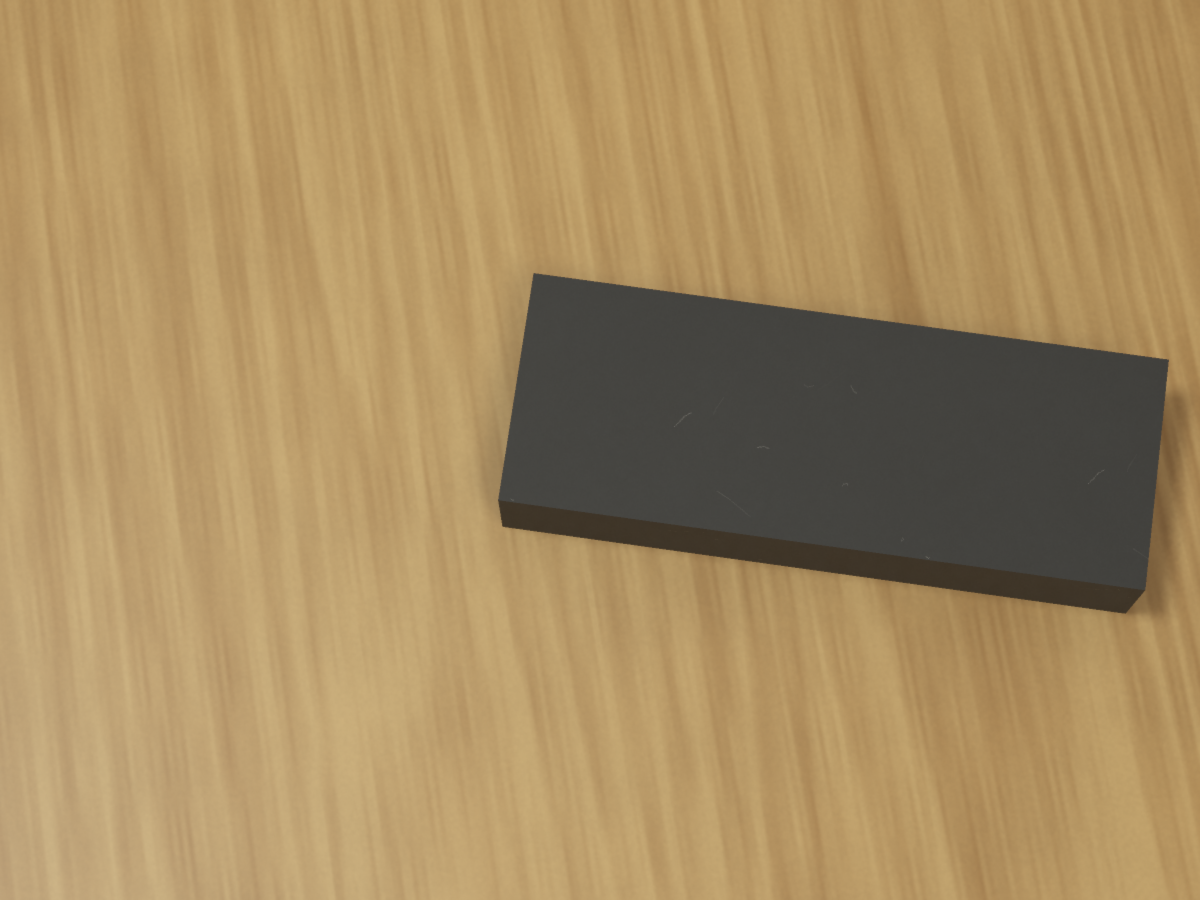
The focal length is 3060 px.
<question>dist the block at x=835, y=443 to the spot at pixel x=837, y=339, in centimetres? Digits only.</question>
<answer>1.6</answer>
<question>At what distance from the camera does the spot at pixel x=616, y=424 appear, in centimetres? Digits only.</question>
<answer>44.1</answer>
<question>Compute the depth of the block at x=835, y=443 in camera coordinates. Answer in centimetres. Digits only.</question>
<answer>44.0</answer>
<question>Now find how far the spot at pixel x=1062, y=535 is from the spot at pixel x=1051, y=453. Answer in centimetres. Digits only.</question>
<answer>1.2</answer>
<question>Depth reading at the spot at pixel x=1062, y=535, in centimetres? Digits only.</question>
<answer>43.7</answer>
